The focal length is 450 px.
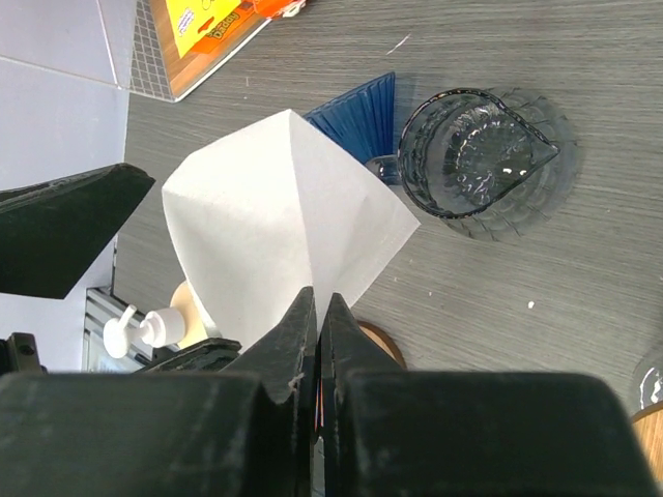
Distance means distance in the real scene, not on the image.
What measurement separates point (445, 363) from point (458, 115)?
20.7 centimetres

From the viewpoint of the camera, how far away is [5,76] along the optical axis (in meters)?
0.568

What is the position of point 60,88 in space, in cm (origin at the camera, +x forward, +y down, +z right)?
(62.2, -22.5, -38.1)

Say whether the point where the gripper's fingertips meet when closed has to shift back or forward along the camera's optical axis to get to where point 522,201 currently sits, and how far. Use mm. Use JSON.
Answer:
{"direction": "forward", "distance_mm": 143}

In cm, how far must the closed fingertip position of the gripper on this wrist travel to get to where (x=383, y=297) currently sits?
26.6

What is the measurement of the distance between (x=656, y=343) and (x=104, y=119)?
0.730 meters

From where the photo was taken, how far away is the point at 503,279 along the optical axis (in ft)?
1.131

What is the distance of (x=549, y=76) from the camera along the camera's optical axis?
31.7 cm

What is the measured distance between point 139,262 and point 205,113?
0.249m

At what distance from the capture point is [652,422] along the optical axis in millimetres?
173

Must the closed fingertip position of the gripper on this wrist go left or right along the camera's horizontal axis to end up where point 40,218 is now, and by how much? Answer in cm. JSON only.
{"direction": "left", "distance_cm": 10.8}

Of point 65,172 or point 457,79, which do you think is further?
point 65,172

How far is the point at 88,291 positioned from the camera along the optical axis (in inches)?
29.33

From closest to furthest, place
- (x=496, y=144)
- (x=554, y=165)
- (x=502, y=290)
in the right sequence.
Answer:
(x=496, y=144) < (x=554, y=165) < (x=502, y=290)

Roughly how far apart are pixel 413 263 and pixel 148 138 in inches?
16.83

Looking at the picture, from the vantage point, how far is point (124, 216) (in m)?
0.190

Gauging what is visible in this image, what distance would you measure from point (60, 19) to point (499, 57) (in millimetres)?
586

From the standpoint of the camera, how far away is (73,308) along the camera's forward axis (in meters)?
0.736

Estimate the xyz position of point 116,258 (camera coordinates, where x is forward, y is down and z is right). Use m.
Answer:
(0.693, 0.015, -0.335)

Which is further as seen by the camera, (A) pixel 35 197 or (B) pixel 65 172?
(B) pixel 65 172

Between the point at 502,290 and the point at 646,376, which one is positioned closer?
the point at 646,376

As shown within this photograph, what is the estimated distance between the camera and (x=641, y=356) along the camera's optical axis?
0.968 feet

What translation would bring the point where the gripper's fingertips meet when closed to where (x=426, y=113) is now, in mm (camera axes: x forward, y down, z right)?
(128, -101, 63)

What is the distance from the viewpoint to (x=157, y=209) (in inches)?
24.11

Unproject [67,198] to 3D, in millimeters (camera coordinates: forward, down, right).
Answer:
(172, -19, -102)

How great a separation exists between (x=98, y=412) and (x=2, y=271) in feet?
0.601

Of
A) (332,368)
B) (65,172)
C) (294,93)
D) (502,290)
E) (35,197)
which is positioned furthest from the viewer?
(65,172)
